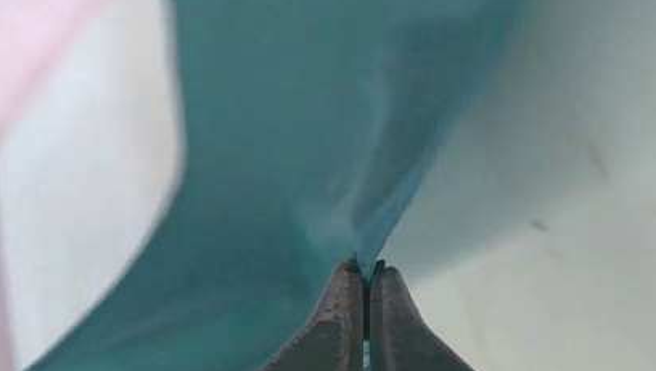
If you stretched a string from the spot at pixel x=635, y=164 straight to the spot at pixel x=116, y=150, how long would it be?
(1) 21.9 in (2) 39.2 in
1

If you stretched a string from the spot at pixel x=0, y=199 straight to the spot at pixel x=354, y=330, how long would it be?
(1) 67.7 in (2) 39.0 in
2

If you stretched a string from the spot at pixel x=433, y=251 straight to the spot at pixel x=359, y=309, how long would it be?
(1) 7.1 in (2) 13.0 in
2

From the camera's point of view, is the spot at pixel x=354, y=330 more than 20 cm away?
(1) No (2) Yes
1

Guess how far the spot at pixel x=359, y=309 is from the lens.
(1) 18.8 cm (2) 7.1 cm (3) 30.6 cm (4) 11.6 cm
4

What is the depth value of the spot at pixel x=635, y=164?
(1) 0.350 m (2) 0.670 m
1

